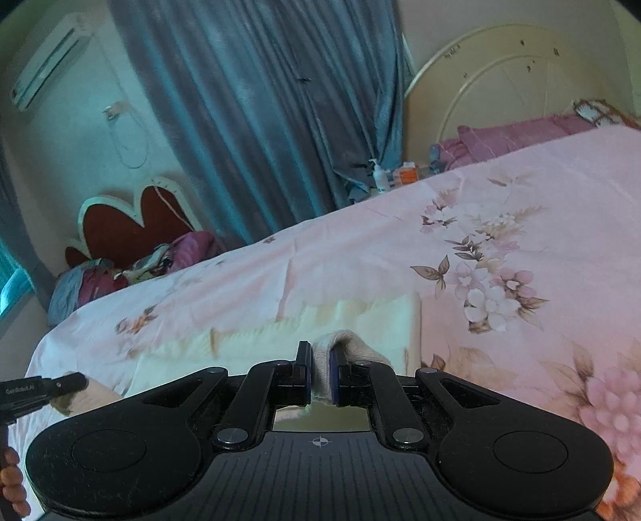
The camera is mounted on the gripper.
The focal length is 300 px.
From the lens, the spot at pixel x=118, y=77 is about 1.166 metres away.
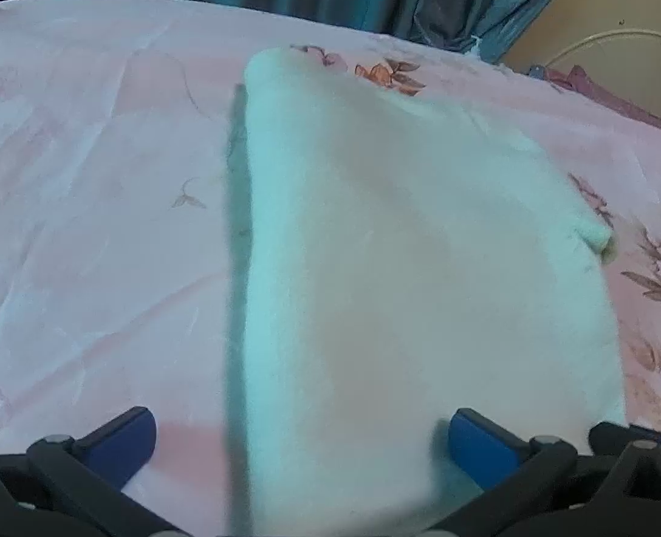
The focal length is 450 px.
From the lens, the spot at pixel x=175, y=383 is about 0.148 metres away.
